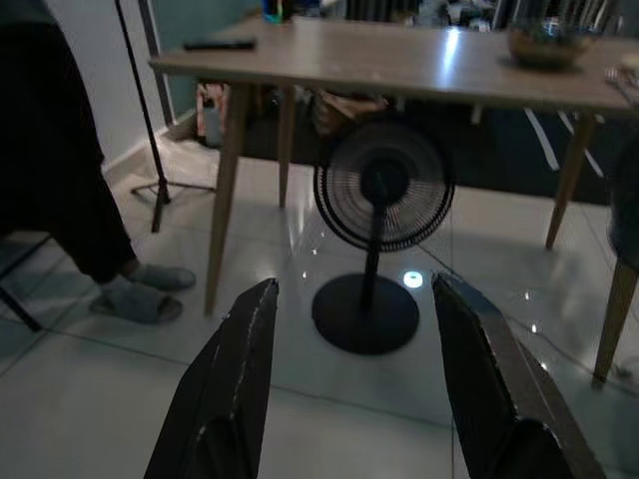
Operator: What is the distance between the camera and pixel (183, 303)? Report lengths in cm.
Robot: 119.4 centimeters
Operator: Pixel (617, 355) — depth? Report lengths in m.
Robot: 1.089 meters
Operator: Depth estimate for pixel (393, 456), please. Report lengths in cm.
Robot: 84.0 centimeters
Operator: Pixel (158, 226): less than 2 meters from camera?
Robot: Yes
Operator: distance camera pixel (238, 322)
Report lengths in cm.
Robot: 8.6 centimeters
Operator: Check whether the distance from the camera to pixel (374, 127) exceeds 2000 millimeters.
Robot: No
